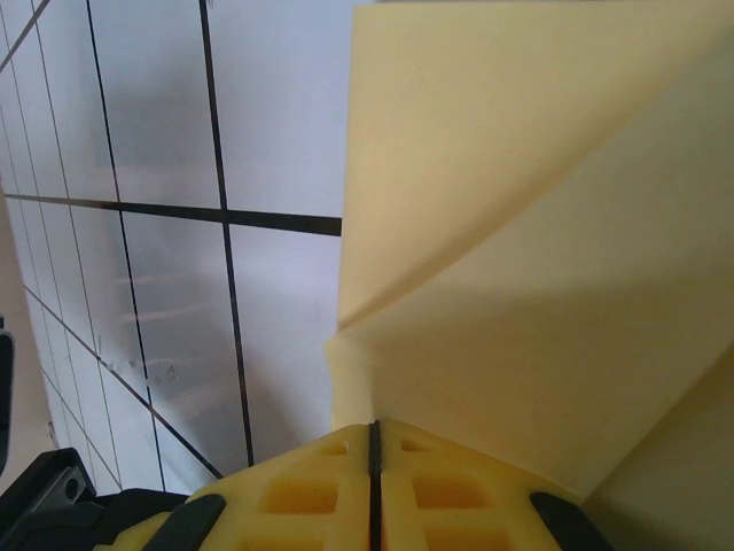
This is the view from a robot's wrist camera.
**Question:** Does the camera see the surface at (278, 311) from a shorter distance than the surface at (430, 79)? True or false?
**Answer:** False

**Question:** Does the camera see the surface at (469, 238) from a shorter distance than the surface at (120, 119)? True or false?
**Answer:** True

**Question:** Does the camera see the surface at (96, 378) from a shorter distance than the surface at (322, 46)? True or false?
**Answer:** False

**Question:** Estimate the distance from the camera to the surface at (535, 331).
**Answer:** 67 millimetres

